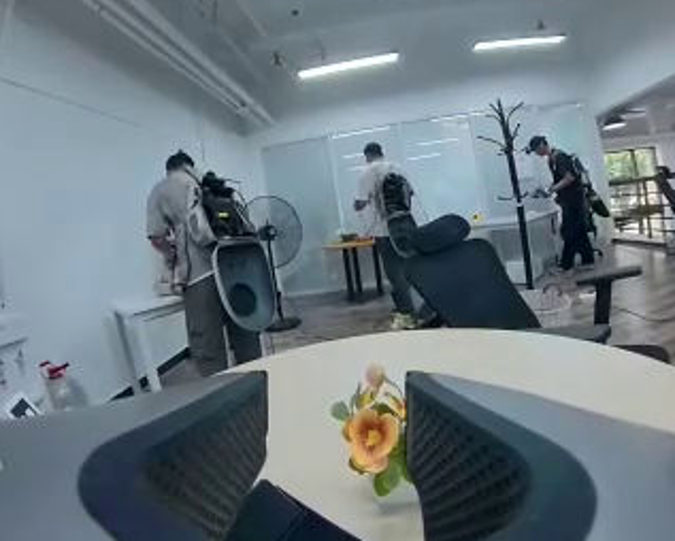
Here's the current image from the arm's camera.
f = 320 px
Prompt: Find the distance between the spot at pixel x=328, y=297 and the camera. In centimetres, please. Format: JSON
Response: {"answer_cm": 448.0}

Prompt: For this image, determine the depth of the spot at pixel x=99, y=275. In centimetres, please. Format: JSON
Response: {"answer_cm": 200.8}

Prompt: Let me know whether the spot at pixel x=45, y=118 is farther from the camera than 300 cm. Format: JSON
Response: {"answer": false}

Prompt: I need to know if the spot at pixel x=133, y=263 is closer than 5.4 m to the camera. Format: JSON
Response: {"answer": true}

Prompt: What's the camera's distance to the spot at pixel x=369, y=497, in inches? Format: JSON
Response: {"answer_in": 14.5}

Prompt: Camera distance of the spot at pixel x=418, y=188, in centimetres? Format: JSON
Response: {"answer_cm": 448.5}

